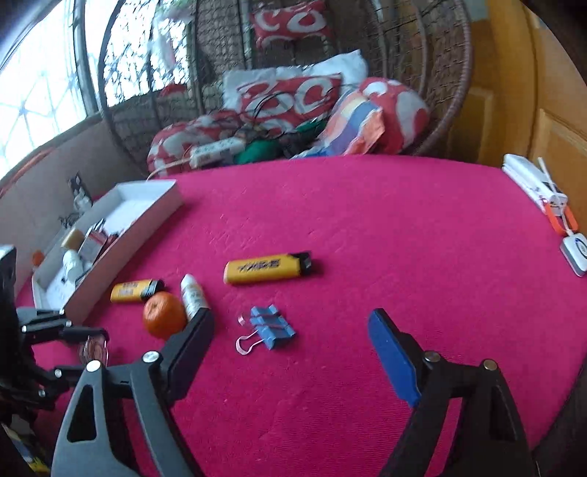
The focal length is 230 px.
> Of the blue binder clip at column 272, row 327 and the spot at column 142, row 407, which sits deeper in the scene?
blue binder clip at column 272, row 327
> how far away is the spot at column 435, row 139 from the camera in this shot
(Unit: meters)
0.32
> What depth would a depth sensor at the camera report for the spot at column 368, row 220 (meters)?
0.24
